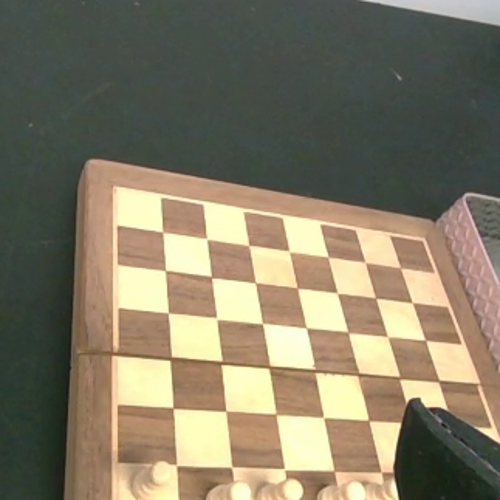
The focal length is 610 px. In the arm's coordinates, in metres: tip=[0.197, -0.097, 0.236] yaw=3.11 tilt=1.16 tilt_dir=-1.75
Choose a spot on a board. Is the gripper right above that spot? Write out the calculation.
Board: at (259, 332)
Going straight down, the gripper lands: below the picture
Error right in the picture: about 0.121 m
Error up in the picture: about 0.151 m
Picture right, in the arm's axes = (cos(yaw), sin(yaw)) = (cos(3.11), sin(3.11)) = (-1.000, 0.032)
Picture up, in the arm's axes = (-sin(yaw), cos(yaw)) = (-0.032, -1.000)
Move = error right * picture right + error up * picture up = 0.121 * (-1.000, 0.032) + 0.151 * (-0.032, -1.000) = (-0.126, -0.147) m
Goal = tip + move = (0.197, -0.097) + (-0.126, -0.147) = (0.071, -0.244) m
Distance to move = sqrt((-0.126)^2 + (-0.147)^2) = 0.194 m
Lined up (within 0.02 m)? 0.194 >= 0.02, so no
